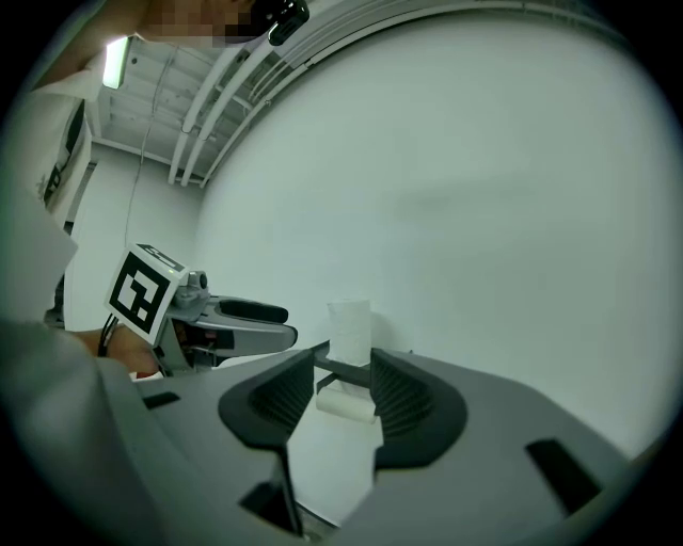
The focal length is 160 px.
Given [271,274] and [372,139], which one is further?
[271,274]

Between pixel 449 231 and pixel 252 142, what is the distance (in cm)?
123.9

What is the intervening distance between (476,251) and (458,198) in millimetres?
94

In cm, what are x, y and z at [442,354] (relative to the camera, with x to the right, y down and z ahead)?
(16.0, 13.4, 21.6)

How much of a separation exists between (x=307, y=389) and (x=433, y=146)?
0.419 metres

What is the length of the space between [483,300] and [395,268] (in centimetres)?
15.2

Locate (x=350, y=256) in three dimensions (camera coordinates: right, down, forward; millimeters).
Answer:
(17, -29, 325)

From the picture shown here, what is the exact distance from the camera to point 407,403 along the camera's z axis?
6.9cm

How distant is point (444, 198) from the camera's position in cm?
23.7

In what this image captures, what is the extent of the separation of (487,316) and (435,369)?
0.208 m

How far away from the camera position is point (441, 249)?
0.774 ft

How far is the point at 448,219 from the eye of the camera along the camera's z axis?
0.232 meters

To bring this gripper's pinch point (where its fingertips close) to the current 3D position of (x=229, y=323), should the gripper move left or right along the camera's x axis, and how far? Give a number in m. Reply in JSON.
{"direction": "left", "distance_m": 0.096}

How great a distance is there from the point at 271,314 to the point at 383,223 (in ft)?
0.811

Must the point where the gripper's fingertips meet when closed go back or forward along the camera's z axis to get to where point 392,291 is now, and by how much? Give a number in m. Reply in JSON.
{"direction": "forward", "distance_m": 0.166}

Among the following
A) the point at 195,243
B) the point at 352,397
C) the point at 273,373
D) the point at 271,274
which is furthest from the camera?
the point at 195,243

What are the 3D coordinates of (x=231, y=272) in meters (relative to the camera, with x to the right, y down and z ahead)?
(-0.510, 0.008, 0.657)

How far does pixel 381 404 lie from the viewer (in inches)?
3.62

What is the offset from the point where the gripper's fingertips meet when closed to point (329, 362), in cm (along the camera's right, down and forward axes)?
(-1.2, 8.2, 11.3)

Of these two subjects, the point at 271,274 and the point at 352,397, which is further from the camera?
the point at 271,274

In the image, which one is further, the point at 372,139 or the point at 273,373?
the point at 372,139

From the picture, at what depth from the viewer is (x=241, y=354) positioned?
0.127 metres

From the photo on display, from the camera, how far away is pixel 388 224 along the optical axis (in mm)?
288

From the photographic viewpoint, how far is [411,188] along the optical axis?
10.61 inches

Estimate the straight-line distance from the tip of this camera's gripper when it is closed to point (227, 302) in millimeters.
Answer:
163

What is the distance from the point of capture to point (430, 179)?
251mm

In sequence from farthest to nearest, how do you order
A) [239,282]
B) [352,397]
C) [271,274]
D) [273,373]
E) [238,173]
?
[238,173]
[239,282]
[271,274]
[352,397]
[273,373]
